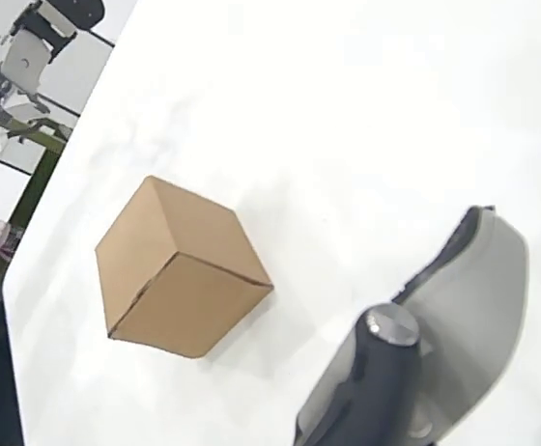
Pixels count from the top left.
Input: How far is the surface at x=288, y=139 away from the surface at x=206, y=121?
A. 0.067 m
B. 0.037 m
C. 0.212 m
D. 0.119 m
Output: D.
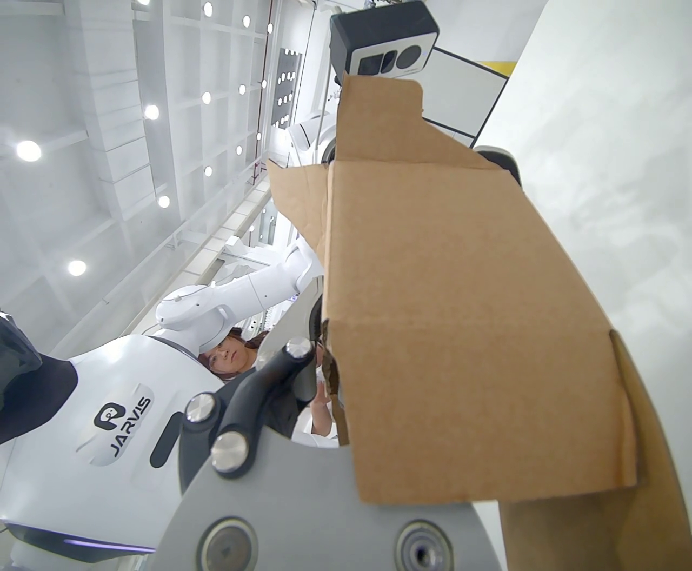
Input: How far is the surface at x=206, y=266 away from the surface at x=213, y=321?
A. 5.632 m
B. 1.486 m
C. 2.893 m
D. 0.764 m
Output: A.
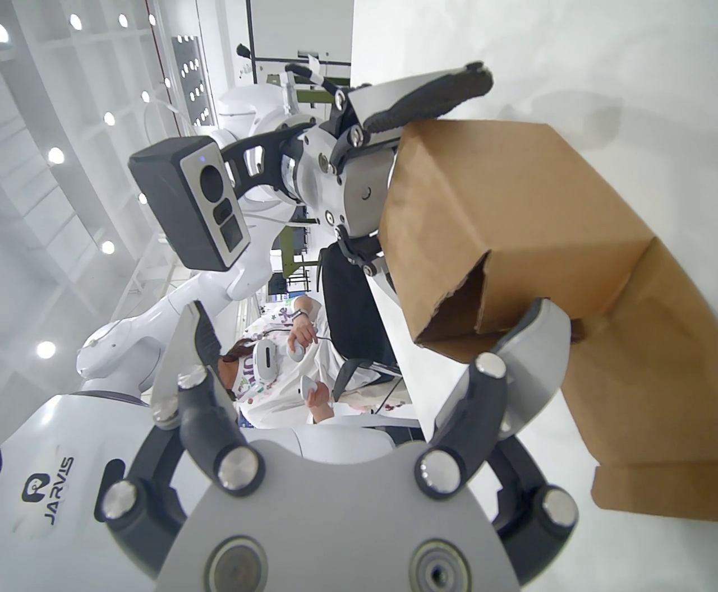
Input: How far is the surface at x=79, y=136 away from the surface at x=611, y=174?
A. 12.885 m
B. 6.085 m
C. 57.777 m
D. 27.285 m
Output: B.
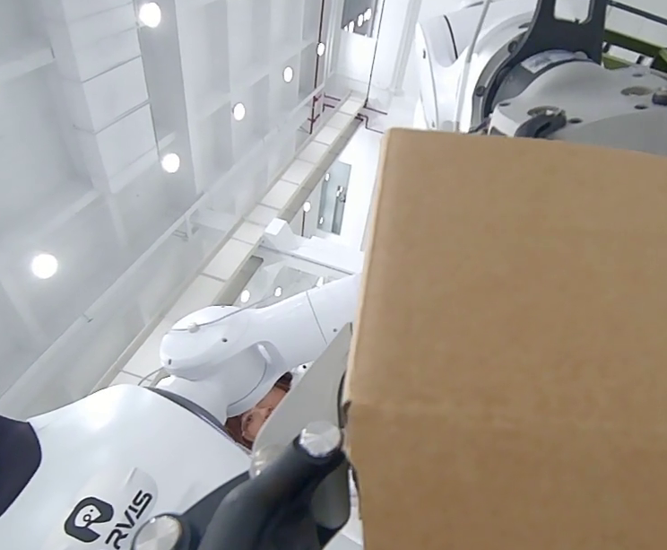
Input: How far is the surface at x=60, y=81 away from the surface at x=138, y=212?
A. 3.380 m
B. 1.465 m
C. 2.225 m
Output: B.
